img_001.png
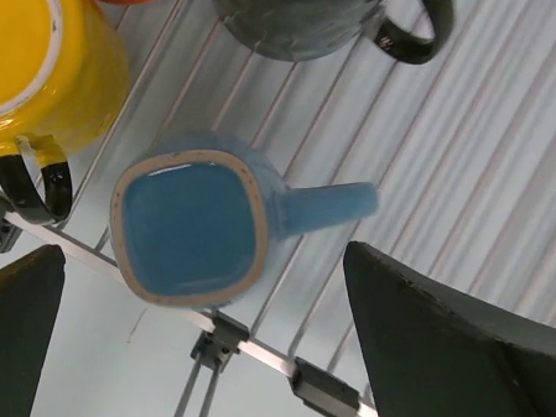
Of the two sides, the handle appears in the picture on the right.
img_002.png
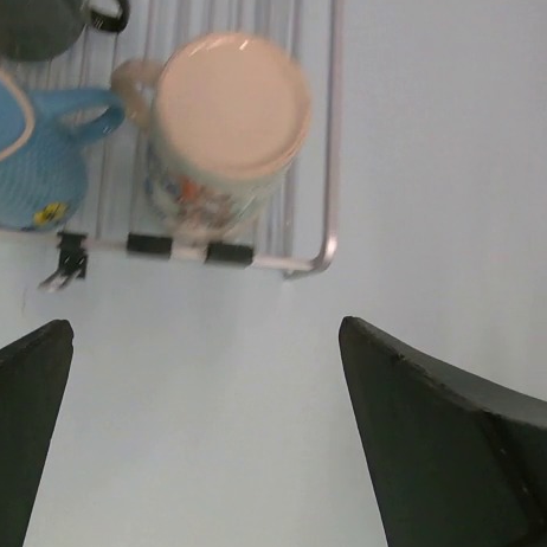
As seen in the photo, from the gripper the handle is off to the left.
